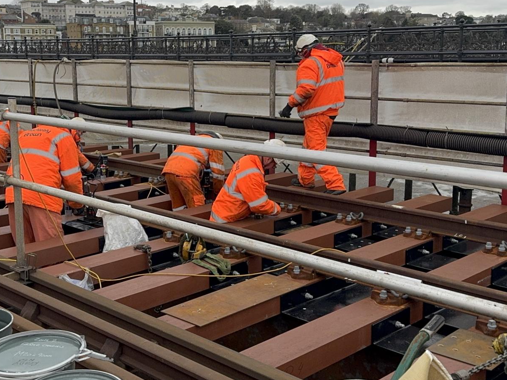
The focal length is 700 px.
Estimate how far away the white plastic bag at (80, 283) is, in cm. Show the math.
Edges: (59, 275), (94, 289)
Actual span ≈ 29.0 cm
Span in pixels = √((94 − 59)² + (289 − 275)²) = 38 px
Depth = focal length × actual span ÷ span in pixels = 700 × 29.0 ÷ 38 = 534.2 cm
